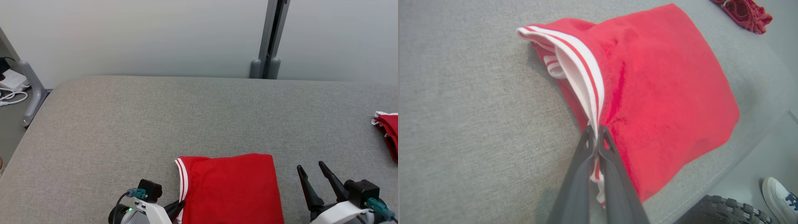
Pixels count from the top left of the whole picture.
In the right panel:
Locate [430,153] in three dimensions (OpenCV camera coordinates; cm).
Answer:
(-11.0, 2.9, 9.6)

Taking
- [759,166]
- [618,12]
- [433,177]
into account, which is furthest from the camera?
[759,166]

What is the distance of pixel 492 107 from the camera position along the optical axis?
0.117 m

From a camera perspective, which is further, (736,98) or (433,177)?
(736,98)

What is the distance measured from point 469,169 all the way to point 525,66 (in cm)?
9.0

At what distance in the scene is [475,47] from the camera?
0.133 metres

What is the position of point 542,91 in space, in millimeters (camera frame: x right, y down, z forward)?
(-48, -15, 133)

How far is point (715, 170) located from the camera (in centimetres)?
18.2

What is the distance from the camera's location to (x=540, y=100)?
12.9 cm

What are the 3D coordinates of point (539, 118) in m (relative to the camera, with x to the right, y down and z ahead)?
(-0.047, 0.008, 0.124)

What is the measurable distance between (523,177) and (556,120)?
0.155 feet

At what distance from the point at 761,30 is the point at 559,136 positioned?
1.964ft

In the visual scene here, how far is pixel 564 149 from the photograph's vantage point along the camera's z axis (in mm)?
123

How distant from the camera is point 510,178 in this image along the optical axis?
0.347 ft

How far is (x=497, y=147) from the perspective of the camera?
0.109 m

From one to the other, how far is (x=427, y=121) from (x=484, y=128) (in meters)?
0.038

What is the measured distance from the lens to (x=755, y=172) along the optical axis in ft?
1.952

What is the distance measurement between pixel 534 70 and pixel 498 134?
0.199ft

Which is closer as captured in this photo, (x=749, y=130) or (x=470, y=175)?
(x=470, y=175)

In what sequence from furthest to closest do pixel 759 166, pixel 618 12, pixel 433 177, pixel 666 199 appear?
pixel 759 166, pixel 618 12, pixel 666 199, pixel 433 177

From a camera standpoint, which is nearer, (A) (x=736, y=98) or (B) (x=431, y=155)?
(B) (x=431, y=155)

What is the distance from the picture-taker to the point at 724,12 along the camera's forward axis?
38.0cm

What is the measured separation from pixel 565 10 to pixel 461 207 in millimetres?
212
